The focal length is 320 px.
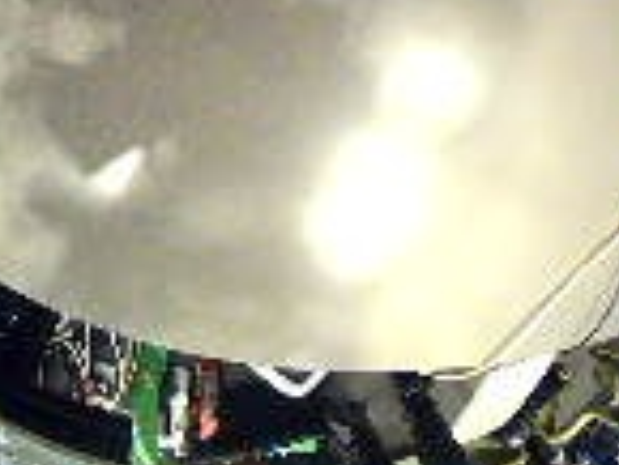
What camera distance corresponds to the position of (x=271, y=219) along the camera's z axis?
6.88 inches

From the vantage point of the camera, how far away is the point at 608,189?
9.50 inches

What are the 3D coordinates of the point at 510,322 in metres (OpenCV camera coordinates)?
(0.199, 0.105, 0.295)

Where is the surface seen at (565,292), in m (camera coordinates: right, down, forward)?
(0.285, 0.090, 0.302)

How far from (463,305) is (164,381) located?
46.10 inches

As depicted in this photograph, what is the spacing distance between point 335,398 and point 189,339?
1412 mm

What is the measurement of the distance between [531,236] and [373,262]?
0.15m

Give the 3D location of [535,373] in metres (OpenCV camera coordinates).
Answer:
(0.991, 0.739, 1.257)

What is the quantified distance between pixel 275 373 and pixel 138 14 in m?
0.93

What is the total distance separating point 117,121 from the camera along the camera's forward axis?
135 mm

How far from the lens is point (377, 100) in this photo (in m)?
0.15

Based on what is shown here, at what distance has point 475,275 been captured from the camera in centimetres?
23.9

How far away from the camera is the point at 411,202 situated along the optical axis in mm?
188

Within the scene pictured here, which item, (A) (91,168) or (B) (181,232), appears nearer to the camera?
(A) (91,168)

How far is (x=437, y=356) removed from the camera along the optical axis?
0.931 ft

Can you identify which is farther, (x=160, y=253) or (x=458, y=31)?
(x=160, y=253)

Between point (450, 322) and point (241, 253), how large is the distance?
18.6 cm

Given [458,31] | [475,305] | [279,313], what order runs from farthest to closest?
[475,305] > [279,313] > [458,31]

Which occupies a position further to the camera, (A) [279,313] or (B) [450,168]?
(A) [279,313]

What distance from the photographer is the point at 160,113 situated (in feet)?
0.45

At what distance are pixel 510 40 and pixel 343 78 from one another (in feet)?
0.37

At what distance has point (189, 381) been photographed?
45.03 inches

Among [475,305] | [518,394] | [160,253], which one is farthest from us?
[518,394]
